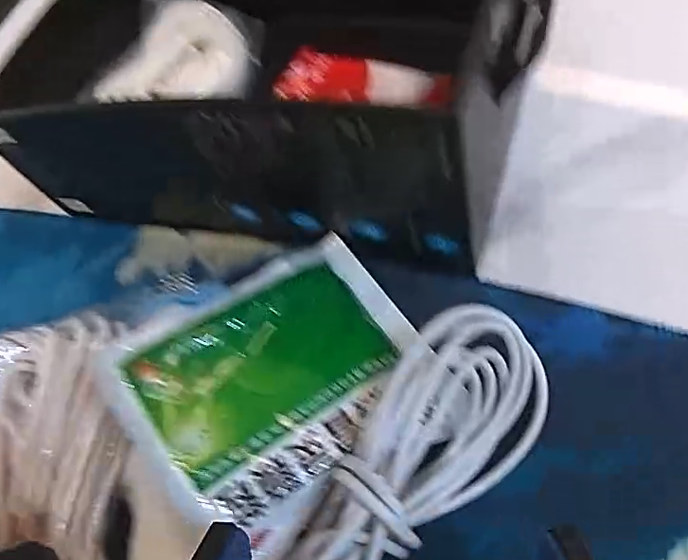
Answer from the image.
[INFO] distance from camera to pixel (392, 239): 6.0 inches.
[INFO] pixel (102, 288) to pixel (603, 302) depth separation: 1.6 inches.
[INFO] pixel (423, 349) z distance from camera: 5.3 inches.
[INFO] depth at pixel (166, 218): 7.4 inches.
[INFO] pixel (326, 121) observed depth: 4.6 inches.
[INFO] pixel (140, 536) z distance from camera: 4.7 inches.
